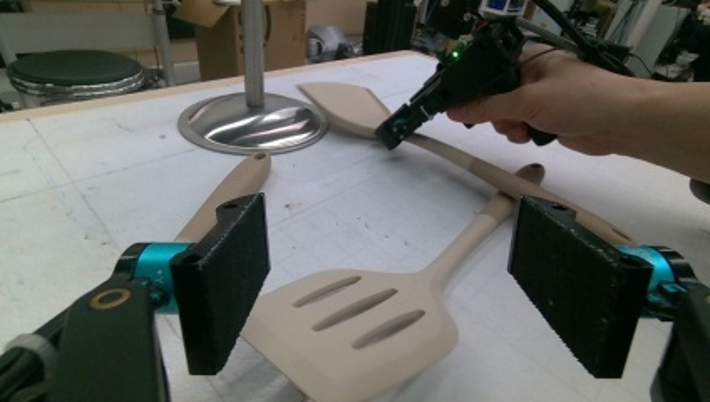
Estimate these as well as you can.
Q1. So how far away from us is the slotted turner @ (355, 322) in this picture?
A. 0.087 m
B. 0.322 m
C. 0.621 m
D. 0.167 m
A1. D

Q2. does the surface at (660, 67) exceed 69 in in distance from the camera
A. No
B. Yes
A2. B

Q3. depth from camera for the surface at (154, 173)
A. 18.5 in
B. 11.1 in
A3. B

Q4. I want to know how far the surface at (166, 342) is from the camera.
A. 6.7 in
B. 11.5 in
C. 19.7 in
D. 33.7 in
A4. A

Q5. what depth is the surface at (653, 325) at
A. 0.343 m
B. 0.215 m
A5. B

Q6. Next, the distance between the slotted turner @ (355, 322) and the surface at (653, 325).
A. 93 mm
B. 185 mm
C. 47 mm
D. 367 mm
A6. B

